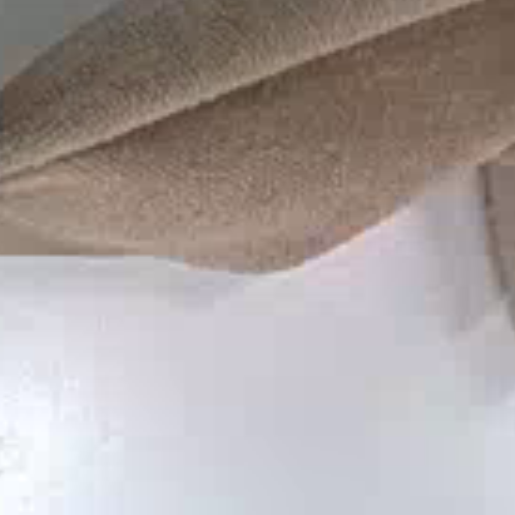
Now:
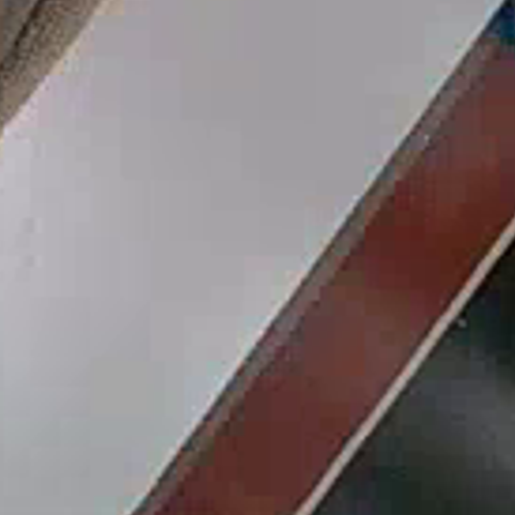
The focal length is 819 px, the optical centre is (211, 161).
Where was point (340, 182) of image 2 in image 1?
out of view
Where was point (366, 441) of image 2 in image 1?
out of view
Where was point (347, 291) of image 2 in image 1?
out of view
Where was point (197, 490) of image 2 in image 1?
out of view
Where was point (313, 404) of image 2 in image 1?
out of view
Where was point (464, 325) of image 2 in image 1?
out of view
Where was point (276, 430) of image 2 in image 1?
out of view
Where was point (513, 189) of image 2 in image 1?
out of view
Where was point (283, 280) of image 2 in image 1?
out of view
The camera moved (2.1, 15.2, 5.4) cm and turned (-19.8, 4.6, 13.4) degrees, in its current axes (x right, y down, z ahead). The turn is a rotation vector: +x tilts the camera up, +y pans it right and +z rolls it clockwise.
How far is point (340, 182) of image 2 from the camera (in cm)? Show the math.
Same point in image 1: out of view, so can't triangulate
Depth by eye: about 53.3 cm
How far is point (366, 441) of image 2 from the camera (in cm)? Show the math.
Same point in image 1: out of view, so can't triangulate
Depth by eye: about 298.9 cm
